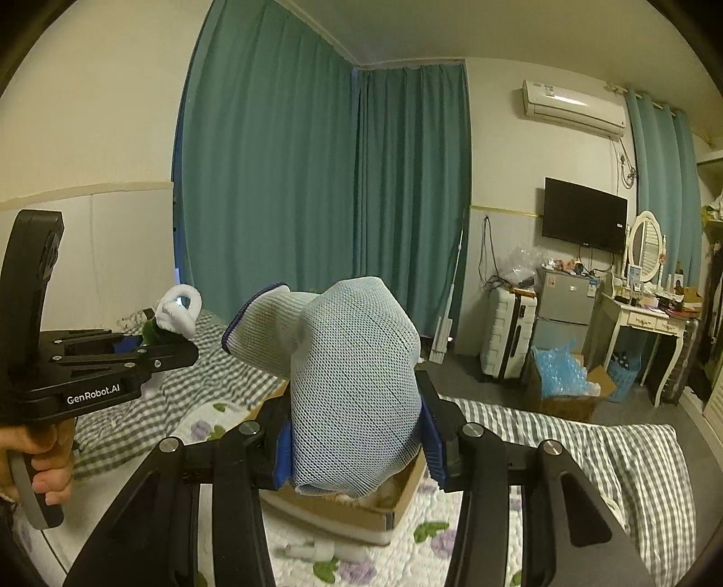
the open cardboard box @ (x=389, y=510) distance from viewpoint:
7.8 in
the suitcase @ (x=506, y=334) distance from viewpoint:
61.8 in
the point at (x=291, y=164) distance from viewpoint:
56.6 in
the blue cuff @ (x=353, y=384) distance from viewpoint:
3.8 in
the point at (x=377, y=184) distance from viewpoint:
84.6 in
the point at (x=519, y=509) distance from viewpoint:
10.1 in
